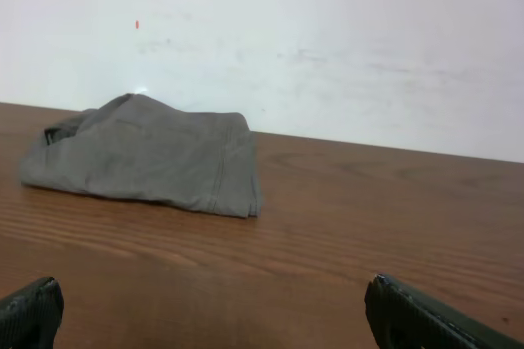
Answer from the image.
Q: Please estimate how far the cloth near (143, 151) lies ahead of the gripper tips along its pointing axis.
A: 350 millimeters
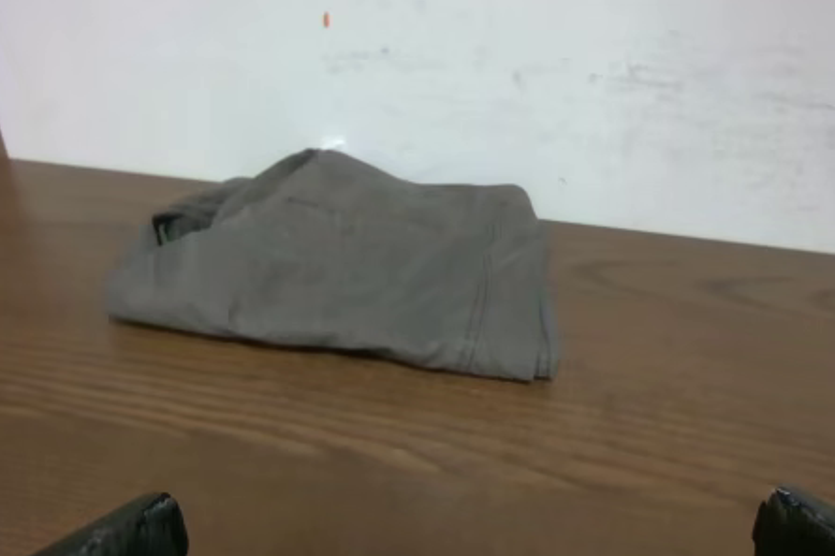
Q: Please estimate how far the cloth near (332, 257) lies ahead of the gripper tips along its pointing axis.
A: 349 millimeters
